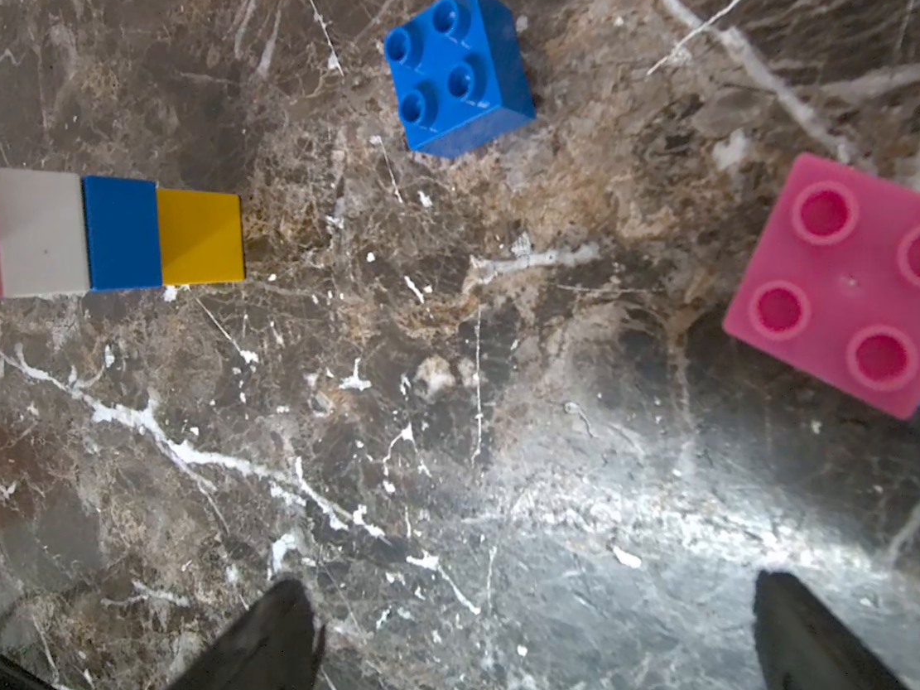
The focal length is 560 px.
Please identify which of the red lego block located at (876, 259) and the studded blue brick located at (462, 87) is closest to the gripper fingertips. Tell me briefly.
closer: the red lego block
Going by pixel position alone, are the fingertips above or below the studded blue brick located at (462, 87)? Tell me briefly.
In the image, the fingertips are below the studded blue brick located at (462, 87).
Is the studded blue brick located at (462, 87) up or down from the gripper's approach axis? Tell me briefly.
The gripper should go up.
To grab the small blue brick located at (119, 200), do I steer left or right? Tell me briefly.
It's left for the small blue brick located at (119, 200).
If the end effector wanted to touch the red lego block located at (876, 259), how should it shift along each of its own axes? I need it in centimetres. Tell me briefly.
You'd move 5.4 cm right, 5.2 cm up and 1.9 cm forward.
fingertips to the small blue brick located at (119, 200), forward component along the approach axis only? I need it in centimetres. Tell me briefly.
I'd say 10.0 cm.
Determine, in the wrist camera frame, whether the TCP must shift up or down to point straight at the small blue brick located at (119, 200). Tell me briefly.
The gripper should go up.
